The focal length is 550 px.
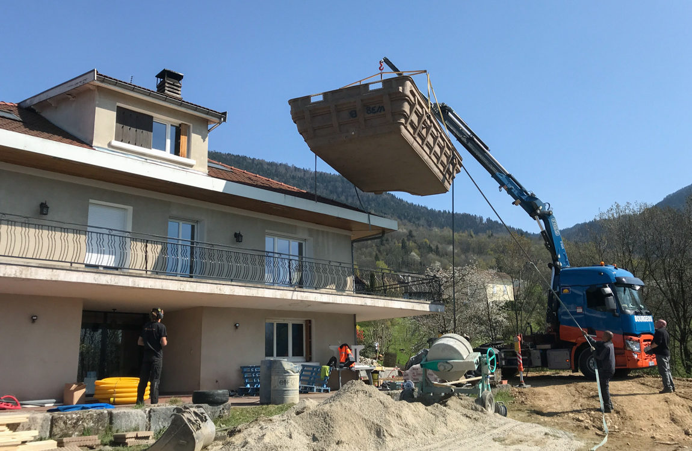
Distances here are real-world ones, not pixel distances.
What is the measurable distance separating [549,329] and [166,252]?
40.7ft

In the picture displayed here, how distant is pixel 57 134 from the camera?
1406 cm

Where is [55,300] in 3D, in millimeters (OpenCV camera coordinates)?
(-7103, 1844, 13383)

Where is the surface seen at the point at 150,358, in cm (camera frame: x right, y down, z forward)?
(-370, 252, 1039)

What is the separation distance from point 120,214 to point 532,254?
31.8 metres

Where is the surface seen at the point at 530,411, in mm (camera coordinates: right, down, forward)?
(4208, 4236, 12508)

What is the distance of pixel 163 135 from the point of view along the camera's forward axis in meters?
16.0

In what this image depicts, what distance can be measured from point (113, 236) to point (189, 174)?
8.20 feet

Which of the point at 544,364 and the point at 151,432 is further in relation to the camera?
the point at 544,364

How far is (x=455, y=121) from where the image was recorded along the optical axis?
18.2m

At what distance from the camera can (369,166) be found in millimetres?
15406

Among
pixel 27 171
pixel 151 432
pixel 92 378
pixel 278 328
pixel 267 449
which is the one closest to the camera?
pixel 267 449

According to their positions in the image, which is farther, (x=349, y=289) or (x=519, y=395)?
(x=349, y=289)

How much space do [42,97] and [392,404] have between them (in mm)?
13544

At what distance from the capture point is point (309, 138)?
1394cm

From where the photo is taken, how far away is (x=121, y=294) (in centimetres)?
1352

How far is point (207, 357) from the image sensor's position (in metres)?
15.8

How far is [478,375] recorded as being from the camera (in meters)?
13.9

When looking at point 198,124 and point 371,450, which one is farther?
point 198,124

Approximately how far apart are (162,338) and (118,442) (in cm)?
258

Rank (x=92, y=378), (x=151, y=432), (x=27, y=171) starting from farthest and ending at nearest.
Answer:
(x=92, y=378)
(x=27, y=171)
(x=151, y=432)

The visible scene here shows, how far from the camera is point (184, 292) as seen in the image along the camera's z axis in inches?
539

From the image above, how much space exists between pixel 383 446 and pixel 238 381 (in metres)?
9.29
